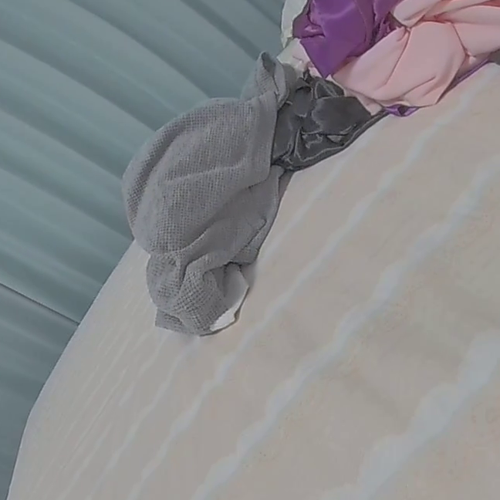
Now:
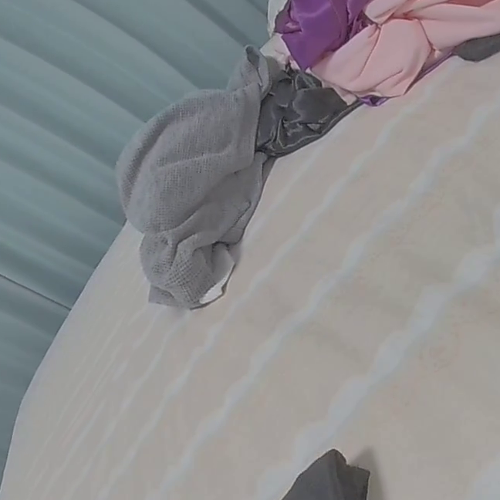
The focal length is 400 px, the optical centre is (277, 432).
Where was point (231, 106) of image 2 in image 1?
[245, 116]
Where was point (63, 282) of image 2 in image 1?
[70, 295]
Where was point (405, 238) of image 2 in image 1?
[449, 270]
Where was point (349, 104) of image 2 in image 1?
[373, 114]
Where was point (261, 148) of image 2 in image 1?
[277, 161]
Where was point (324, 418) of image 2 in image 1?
[354, 482]
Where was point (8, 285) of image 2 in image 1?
[17, 297]
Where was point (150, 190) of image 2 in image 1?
[156, 206]
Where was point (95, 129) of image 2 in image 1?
[106, 140]
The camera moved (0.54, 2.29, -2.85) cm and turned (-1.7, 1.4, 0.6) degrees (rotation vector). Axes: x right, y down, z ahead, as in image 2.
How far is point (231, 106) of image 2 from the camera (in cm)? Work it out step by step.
Same point in image 1: (245, 116)
Lens distortion: too large to triangulate
Depth by eye ≈ 32.6 cm
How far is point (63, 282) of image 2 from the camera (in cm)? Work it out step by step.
Same point in image 1: (70, 295)
Lens distortion: too large to triangulate
Depth by eye ≈ 143.5 cm
